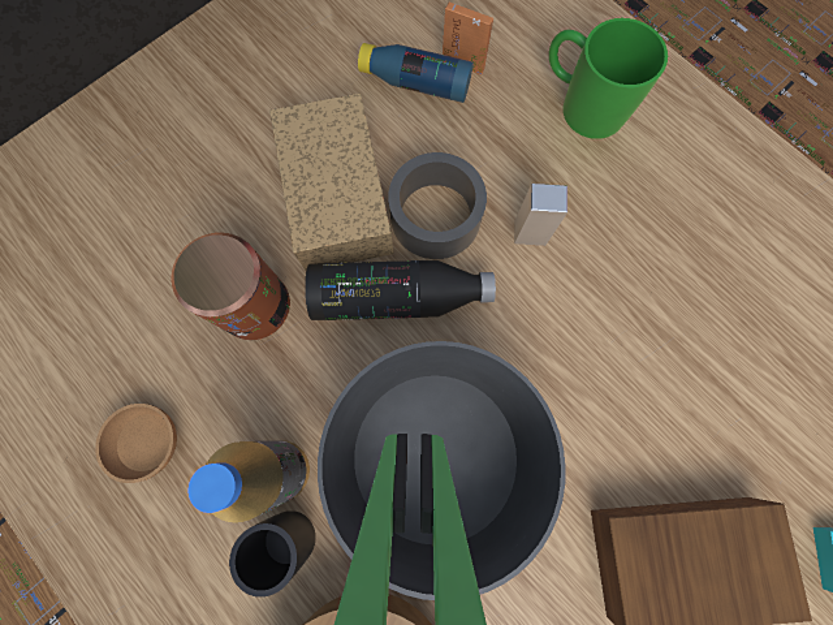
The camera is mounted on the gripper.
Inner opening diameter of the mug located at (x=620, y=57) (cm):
7
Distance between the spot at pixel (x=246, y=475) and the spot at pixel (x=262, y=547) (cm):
15
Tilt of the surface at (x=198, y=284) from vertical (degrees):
90
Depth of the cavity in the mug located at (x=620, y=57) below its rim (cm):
9
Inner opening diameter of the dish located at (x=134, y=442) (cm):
7
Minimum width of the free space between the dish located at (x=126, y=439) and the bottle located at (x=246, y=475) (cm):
7
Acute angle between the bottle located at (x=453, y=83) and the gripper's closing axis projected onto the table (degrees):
15
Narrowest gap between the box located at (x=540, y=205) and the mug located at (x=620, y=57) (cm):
11
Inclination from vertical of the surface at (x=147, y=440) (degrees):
90
